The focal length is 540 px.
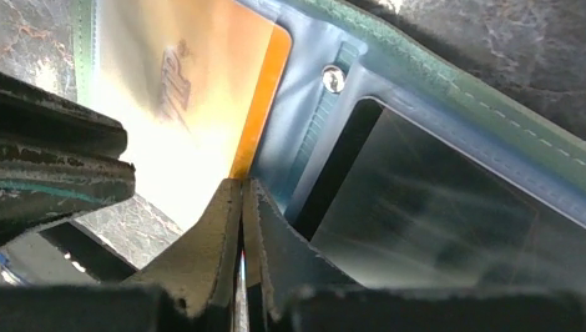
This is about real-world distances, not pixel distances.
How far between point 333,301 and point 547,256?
0.086 meters

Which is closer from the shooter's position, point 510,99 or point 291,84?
point 510,99

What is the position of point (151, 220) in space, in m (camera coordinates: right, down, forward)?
(-0.053, 0.020, 0.200)

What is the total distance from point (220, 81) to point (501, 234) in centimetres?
7.2

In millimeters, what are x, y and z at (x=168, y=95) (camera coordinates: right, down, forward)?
(-35, -20, 146)

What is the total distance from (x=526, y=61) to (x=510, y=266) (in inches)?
1.62

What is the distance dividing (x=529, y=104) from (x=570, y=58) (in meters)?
0.011

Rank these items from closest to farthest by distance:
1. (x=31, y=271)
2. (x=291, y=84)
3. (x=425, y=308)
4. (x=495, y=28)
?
(x=425, y=308) < (x=495, y=28) < (x=291, y=84) < (x=31, y=271)

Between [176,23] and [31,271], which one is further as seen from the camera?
[31,271]

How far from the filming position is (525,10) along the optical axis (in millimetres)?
92

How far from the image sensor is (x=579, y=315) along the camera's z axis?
0.114 feet

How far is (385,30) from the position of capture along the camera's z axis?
0.106 metres

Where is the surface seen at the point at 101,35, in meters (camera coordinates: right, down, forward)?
(-0.056, -0.038, 0.151)

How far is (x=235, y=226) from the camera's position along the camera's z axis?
0.352ft

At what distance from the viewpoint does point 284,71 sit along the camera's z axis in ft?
0.399

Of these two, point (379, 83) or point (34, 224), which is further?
point (34, 224)

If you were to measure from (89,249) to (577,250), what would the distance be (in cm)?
21.7

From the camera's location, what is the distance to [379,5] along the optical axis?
0.348 feet

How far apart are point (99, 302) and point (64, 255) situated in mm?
261

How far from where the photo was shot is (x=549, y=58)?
0.309 ft

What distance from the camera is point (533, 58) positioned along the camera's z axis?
0.314 ft

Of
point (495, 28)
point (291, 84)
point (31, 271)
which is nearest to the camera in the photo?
point (495, 28)

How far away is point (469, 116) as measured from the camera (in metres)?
0.104
